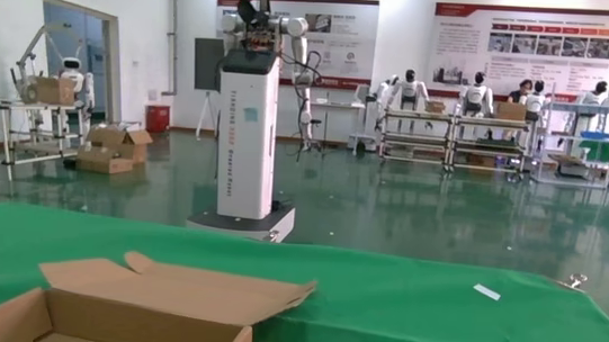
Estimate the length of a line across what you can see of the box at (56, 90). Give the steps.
True span ≈ 49.8 cm
Opposite edges: (25, 89), (74, 92)
Span in pixels = √((74 − 25)² + (92 − 89)²) = 49 px
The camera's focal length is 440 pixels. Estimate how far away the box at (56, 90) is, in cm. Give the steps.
Depth = focal length × true span ÷ span in pixels = 440 × 49.8 ÷ 49 = 447.2 cm
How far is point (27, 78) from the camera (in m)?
4.718
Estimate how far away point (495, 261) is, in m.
3.010
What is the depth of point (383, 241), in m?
3.255
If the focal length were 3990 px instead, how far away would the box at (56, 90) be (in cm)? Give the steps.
Depth = focal length × true span ÷ span in pixels = 3990 × 49.8 ÷ 49 = 4055.1 cm
